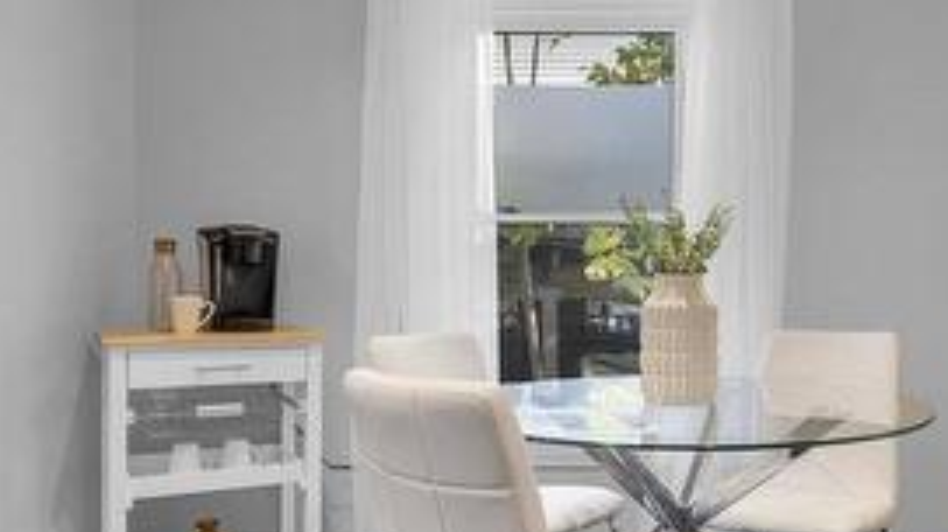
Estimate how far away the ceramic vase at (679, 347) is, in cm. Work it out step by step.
Endpoints: (679, 274), (679, 406)
Real size ~ 31.0 cm
Size in pixels = 406 - 274 = 132 px
Focal length ~ 1090 px
Depth = focal length * real size / size in pixels = 1090 * 31.0 / 132 = 256.0 cm
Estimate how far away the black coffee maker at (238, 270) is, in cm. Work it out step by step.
Endpoints: (238, 224), (238, 330)
Real size ~ 33.5 cm
Size in pixels = 330 - 224 = 106 px
Depth = focal length * real size / size in pixels = 1090 * 33.5 / 106 = 344.5 cm
